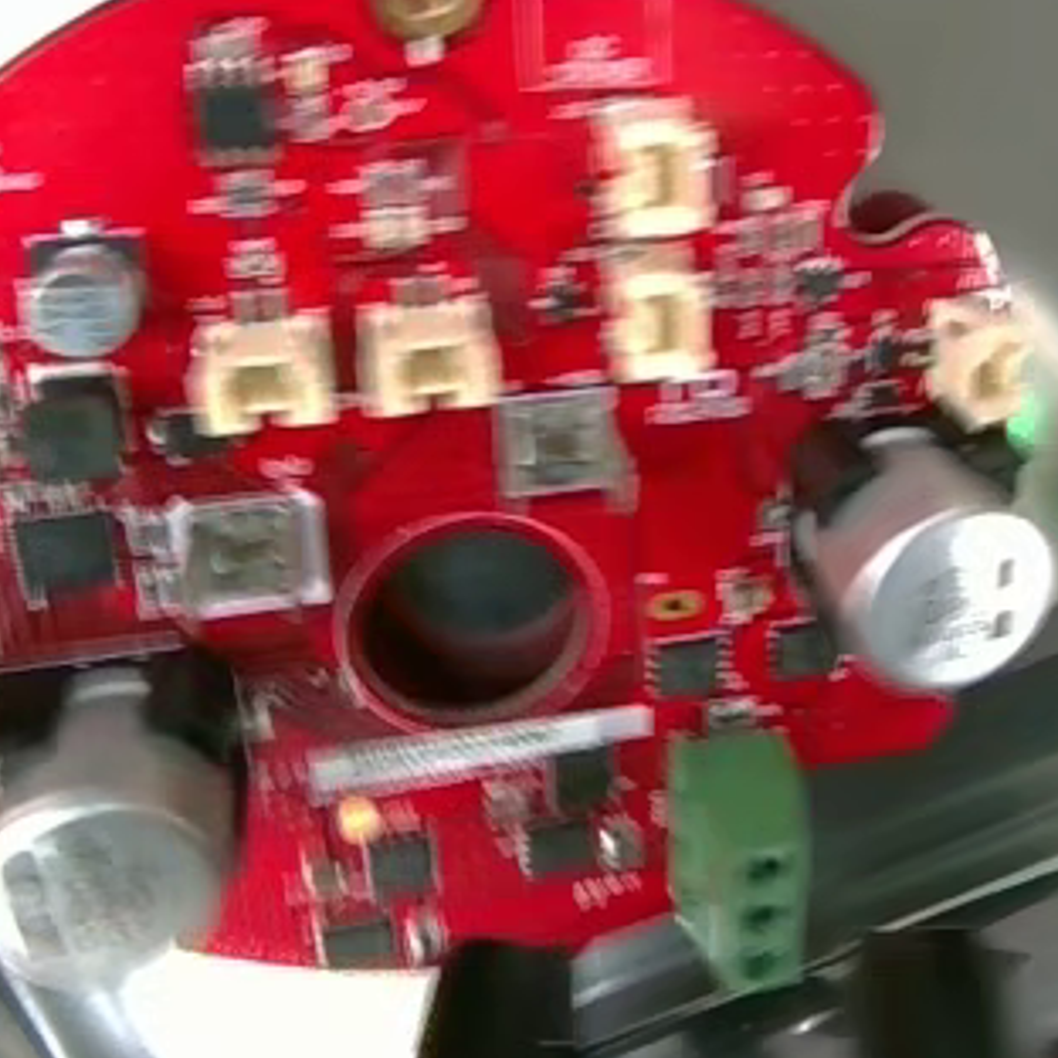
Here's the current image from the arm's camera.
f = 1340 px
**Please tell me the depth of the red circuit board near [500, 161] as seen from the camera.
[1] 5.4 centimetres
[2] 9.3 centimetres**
2

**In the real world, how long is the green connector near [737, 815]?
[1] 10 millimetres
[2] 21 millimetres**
2

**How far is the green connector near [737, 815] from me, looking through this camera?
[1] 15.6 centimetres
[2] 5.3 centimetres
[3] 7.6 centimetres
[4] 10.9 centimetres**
4

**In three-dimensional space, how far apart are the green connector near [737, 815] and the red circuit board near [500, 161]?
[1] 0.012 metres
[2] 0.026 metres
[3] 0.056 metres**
3

